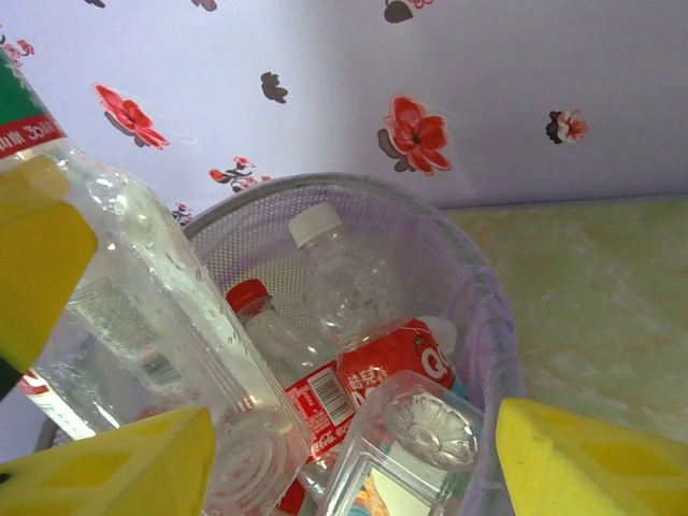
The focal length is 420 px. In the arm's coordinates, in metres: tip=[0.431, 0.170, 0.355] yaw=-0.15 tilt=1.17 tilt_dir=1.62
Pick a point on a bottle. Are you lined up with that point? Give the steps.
Bottle: at (263, 441)
Where the gripper would land if lowered straight down: (460, 489)
Gap right in the picture ≈ -0.080 m
Gap up in the picture ≈ 0.025 m
Picture right, in the arm's axes = (cos(yaw), sin(yaw)) = (cos(-0.15), sin(-0.15)) = (0.989, -0.149)
Picture up, in the arm's axes = (-sin(yaw), cos(yaw)) = (0.149, 0.989)
Move = gap right · picture right + gap up · picture up = -0.080 · (0.989, -0.149) + 0.025 · (0.149, 0.989) = (-0.075, 0.037) m
Target = tip + move = (0.431, 0.170) + (-0.075, 0.037) = (0.356, 0.207) m
Distance to move = √((-0.075)² + 0.037²) = 0.084 m
Lined up (within 0.02 m)? 0.084 ≥ 0.02, so no
